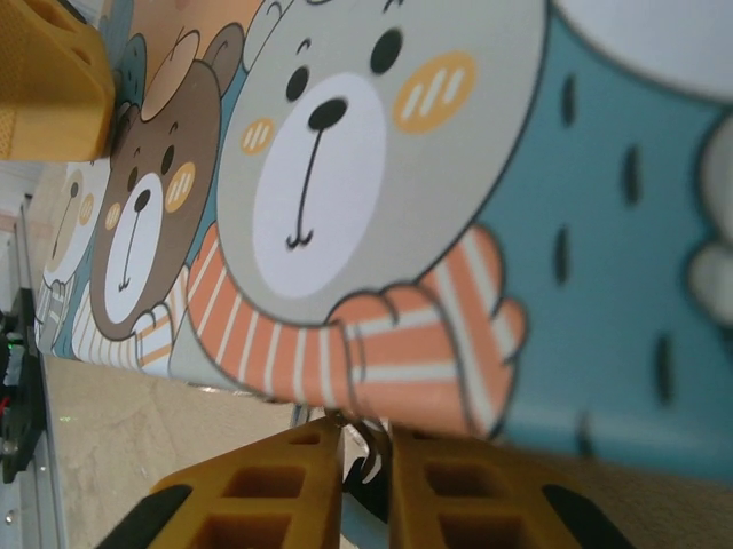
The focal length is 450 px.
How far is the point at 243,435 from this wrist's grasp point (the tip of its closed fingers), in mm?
90

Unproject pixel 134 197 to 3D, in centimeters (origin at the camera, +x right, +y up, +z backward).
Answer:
(-4.1, 1.3, -8.1)

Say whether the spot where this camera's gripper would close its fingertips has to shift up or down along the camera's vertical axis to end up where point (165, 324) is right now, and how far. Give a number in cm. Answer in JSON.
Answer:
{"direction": "up", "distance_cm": 2.6}

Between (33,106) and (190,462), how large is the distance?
0.491 ft

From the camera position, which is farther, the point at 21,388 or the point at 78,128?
the point at 21,388

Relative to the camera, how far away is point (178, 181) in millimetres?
70

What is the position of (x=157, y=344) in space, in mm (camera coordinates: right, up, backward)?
(-29, -10, -64)

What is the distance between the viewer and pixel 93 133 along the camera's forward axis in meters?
0.093

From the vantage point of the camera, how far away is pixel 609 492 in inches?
3.32

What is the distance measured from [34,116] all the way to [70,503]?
0.275 metres

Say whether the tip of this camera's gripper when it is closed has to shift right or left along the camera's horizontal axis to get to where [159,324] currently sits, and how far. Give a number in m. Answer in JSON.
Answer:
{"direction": "left", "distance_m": 0.030}

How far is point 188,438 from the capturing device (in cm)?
19.3

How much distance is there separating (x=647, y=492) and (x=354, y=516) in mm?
57

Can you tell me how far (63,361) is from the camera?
34.3 centimetres

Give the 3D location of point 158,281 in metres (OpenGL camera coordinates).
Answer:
(-0.031, -0.002, -0.068)

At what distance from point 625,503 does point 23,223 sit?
2.328ft

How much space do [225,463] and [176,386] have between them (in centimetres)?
15.5

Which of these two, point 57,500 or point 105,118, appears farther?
point 57,500

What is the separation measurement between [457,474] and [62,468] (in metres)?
0.324

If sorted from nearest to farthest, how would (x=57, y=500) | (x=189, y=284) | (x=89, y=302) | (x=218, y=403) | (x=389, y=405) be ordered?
(x=389, y=405) < (x=189, y=284) < (x=89, y=302) < (x=218, y=403) < (x=57, y=500)

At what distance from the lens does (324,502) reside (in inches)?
2.41

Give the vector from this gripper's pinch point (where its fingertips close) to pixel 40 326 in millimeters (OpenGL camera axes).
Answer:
(-79, 21, -14)

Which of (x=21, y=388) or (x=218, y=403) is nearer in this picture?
(x=218, y=403)

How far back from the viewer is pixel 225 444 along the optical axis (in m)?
0.173

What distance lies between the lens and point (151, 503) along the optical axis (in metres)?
0.061

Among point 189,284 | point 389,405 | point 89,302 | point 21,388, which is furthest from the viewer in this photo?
point 21,388

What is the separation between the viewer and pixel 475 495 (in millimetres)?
74
